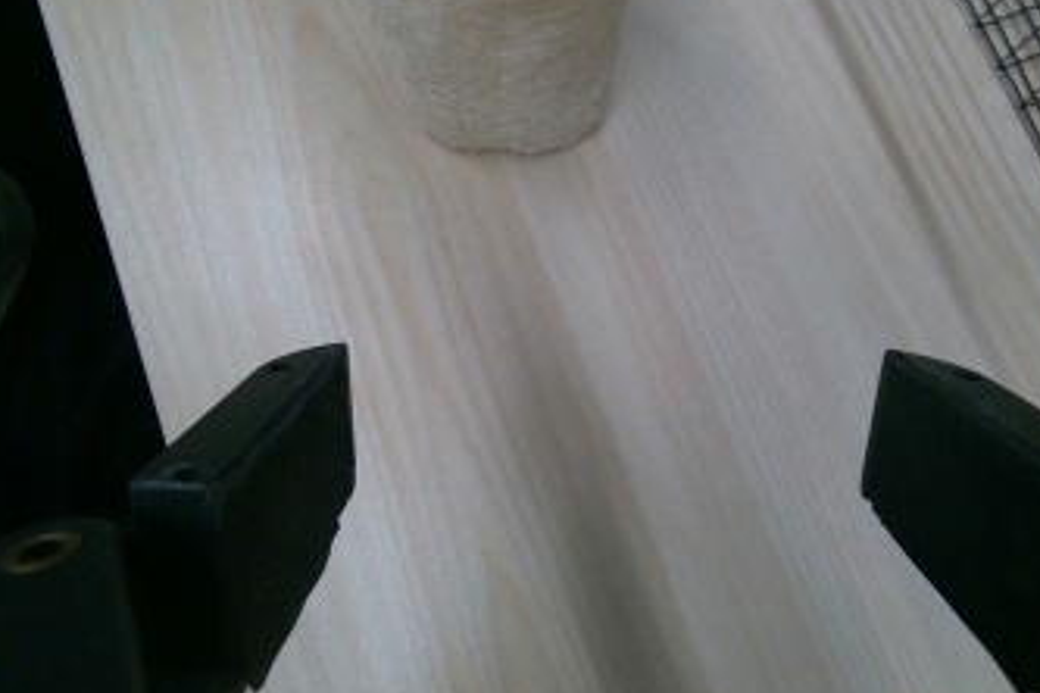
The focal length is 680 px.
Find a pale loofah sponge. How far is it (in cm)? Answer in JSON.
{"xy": [504, 23], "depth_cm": 13.1}
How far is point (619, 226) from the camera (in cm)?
18.0
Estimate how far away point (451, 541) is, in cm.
16.7
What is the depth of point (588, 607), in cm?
16.4
